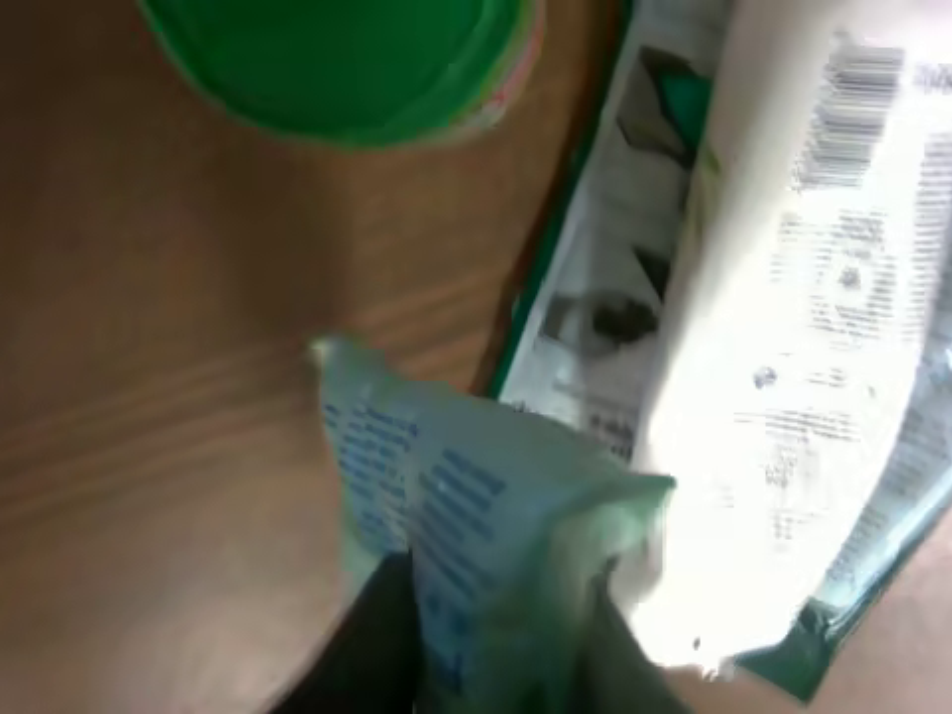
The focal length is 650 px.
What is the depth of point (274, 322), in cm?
21.8
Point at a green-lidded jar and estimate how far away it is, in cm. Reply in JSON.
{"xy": [357, 72], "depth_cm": 10.8}
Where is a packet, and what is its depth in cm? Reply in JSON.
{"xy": [482, 488], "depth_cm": 7.7}
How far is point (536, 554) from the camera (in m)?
0.070
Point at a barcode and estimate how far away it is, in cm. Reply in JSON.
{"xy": [865, 68], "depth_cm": 12.1}
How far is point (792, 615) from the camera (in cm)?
19.4
